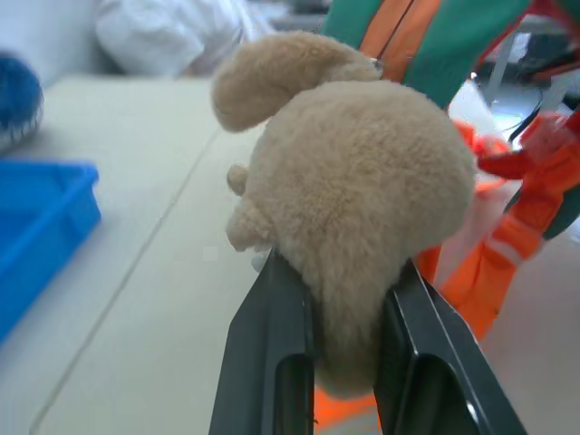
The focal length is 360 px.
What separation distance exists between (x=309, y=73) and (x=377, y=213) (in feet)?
0.190

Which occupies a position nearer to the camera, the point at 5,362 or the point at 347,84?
the point at 347,84

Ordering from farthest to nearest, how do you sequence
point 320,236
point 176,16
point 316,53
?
point 176,16 > point 316,53 > point 320,236

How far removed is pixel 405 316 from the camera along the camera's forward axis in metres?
0.059

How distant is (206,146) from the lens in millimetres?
495

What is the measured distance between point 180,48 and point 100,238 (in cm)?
67.4

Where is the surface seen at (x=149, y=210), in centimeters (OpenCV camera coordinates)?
(-15.4, -0.9, 39.1)

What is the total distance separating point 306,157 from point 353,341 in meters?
0.036

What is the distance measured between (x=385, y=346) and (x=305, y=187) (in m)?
0.033

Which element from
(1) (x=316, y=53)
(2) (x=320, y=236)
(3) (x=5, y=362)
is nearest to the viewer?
(2) (x=320, y=236)

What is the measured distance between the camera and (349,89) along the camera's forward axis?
78 mm

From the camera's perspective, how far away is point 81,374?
258 millimetres

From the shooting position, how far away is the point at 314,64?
10.3cm

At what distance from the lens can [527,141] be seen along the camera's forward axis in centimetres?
23.5

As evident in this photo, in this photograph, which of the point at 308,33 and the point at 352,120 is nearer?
the point at 352,120

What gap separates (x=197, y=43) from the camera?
2.881 feet

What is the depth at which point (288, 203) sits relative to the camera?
0.232 ft

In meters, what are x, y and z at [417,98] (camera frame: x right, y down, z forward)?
(0.027, -0.026, 0.075)

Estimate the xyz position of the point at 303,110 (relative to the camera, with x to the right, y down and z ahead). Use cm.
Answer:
(0.3, -2.4, 7.8)

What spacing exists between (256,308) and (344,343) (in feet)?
0.056

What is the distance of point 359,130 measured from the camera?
0.229 ft

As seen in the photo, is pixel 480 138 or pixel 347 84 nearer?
pixel 347 84
